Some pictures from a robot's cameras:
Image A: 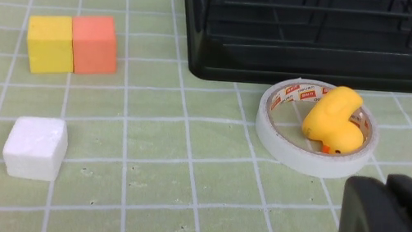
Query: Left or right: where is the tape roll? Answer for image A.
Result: right
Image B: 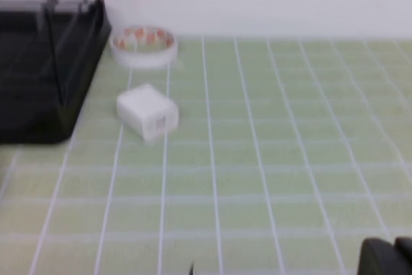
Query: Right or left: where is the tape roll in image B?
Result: left
